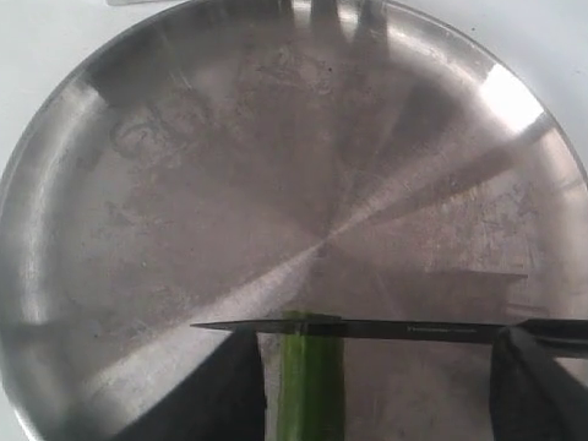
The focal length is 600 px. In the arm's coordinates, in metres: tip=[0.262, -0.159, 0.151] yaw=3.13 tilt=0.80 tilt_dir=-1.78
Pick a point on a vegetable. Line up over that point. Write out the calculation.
Vegetable: at (311, 415)
Where the gripper would land: (311, 424)
Offset right in the picture ≈ 0.000 m
Offset up in the picture ≈ 0.002 m
Picture right, in the arm's axes = (cos(yaw), sin(yaw)) = (cos(3.13), sin(3.13)) = (-1.000, 0.012)
Picture up, in the arm's axes = (-sin(yaw), cos(yaw)) = (-0.012, -1.000)
Move = offset right × picture right + offset up × picture up = 0.000 × (-1.000, 0.012) + 0.002 × (-0.012, -1.000) = (0.000, -0.002) m
New position = tip + move = (0.262, -0.159) + (0.000, -0.002) = (0.262, -0.161) m
Length of the move = √(0.000² + (-0.002)²) = 0.002 m
Lined up before moving (within 0.02 m)? 0.002 < 0.02, so yes
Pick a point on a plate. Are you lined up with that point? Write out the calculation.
Plate: at (128, 116)
Where the gripper would land: (311, 424)
Offset right in the picture ≈ -0.089 m
Offset up in the picture ≈ 0.134 m
Picture right, in the arm's axes = (cos(yaw), sin(yaw)) = (cos(3.13), sin(3.13)) = (-1.000, 0.012)
Picture up, in the arm's axes = (-sin(yaw), cos(yaw)) = (-0.012, -1.000)
Move = offset right × picture right + offset up × picture up = -0.089 × (-1.000, 0.012) + 0.134 × (-0.012, -1.000) = (0.087, -0.135) m
New position = tip + move = (0.262, -0.159) + (0.087, -0.135) = (0.349, -0.294) m
Length of the move = √(0.087² + (-0.135)²) = 0.161 m
Lined up (within 0.02 m)? 0.161 ≥ 0.02, so no
